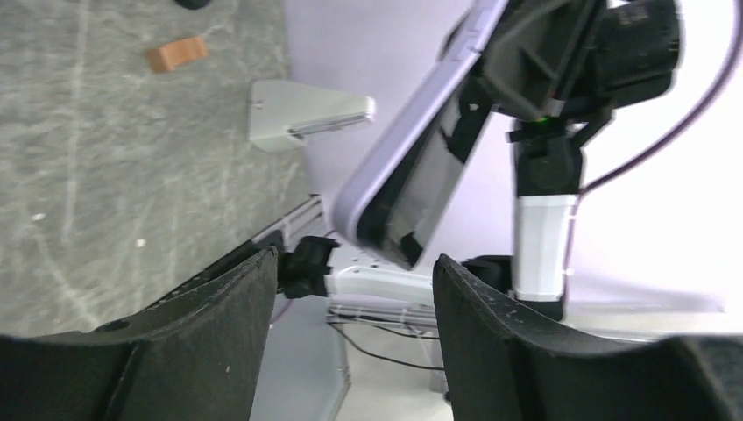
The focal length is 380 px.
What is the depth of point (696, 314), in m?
0.829
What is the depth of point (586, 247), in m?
0.805
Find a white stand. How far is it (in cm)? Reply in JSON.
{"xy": [298, 110], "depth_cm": 60.4}
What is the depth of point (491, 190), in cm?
75.9
